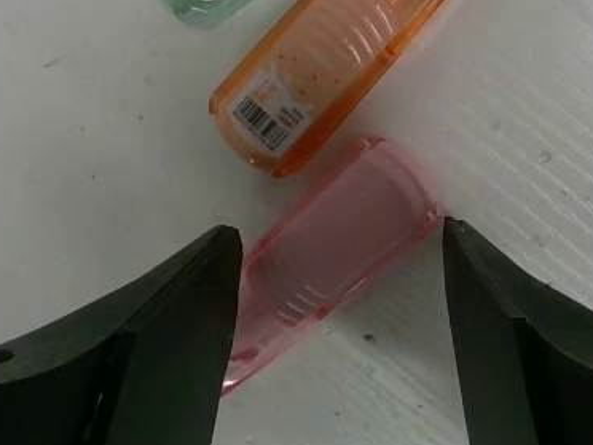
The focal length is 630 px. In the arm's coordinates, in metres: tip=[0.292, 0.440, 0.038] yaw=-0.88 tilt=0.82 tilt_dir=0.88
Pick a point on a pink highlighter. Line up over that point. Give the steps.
Pink highlighter: at (365, 214)
Going straight down, the gripper lands at: (341, 235)
Error right in the image ≈ 0.008 m
Error up in the image ≈ 0.006 m
Image right, in the arm's axes = (cos(yaw), sin(yaw)) = (cos(-0.88), sin(-0.88)) = (0.637, -0.771)
Image up, in the arm's axes = (-sin(yaw), cos(yaw)) = (0.771, 0.637)
Move = error right × image right + error up × image up = 0.008 × (0.637, -0.771) + 0.006 × (0.771, 0.637) = (0.010, -0.002) m
New position = tip + move = (0.292, 0.440) + (0.010, -0.002) = (0.302, 0.438) m
Distance to move = √(0.010² + (-0.002)²) = 0.010 m
Lined up before the move (within 0.02 m)? 0.010 < 0.02, so yes
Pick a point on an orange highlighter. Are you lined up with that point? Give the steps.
Orange highlighter: at (276, 109)
Going straight down, the gripper lands at: (341, 235)
Error right in the image ≈ -0.011 m
Error up in the image ≈ 0.030 m
Image right, in the arm's axes = (cos(yaw), sin(yaw)) = (cos(-0.88), sin(-0.88)) = (0.637, -0.771)
Image up, in the arm's axes = (-sin(yaw), cos(yaw)) = (0.771, 0.637)
Move = error right × image right + error up × image up = -0.011 × (0.637, -0.771) + 0.030 × (0.771, 0.637) = (0.016, 0.028) m
New position = tip + move = (0.292, 0.440) + (0.016, 0.028) = (0.308, 0.468) m
Distance to move = √(0.016² + 0.028²) = 0.032 m
Lined up (within 0.02 m)? 0.032 ≥ 0.02, so no
